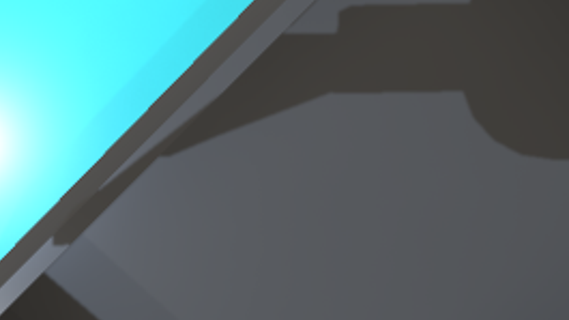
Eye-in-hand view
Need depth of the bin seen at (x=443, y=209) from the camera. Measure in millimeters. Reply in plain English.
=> That's 198 millimeters.
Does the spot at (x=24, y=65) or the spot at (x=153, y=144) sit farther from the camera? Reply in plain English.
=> I'd go with the spot at (x=24, y=65).
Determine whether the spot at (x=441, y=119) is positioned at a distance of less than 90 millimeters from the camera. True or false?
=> False.
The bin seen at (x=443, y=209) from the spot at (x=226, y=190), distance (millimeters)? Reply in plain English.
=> Roughly 73 millimeters.
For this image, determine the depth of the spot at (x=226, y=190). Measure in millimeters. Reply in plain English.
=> Maybe 178 millimeters.
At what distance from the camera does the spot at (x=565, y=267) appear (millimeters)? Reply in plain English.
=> Maybe 213 millimeters.
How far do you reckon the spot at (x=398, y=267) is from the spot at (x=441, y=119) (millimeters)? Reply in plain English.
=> Around 52 millimeters.
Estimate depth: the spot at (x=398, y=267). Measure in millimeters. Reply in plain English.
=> The depth is 199 millimeters.
